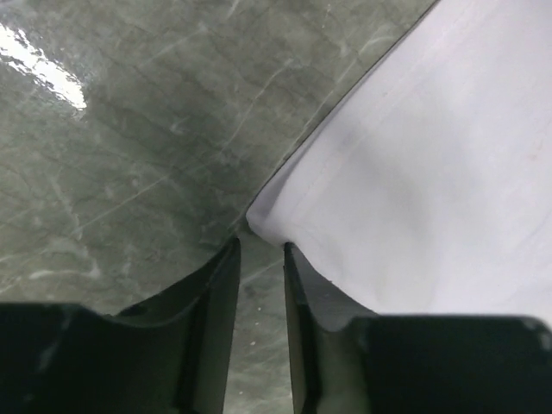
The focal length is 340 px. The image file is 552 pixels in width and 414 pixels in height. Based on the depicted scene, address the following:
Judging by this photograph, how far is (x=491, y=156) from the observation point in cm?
17.5

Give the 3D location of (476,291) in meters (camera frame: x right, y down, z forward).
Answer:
(0.142, 0.058, 0.236)

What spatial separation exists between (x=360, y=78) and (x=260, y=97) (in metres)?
0.041

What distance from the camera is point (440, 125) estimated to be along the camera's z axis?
15.4 cm

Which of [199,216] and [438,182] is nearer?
[199,216]

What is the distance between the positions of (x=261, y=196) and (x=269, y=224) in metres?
0.015

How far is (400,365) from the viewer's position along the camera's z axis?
0.100 ft

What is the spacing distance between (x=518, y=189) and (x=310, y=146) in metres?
0.140

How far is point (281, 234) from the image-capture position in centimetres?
15.6

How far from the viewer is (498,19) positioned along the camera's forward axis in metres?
0.137

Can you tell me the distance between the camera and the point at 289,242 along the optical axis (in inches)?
6.07

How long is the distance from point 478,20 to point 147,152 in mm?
139

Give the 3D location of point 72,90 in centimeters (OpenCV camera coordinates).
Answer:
(-6.3, -3.7, 10.3)

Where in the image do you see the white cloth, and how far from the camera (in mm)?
(268, 228), 152 mm

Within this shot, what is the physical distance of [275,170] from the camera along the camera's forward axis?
13.9cm

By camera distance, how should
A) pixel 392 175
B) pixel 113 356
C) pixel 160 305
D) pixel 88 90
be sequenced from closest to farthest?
pixel 113 356 → pixel 160 305 → pixel 88 90 → pixel 392 175

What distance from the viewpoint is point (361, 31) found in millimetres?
122

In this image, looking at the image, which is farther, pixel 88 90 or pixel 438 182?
pixel 438 182
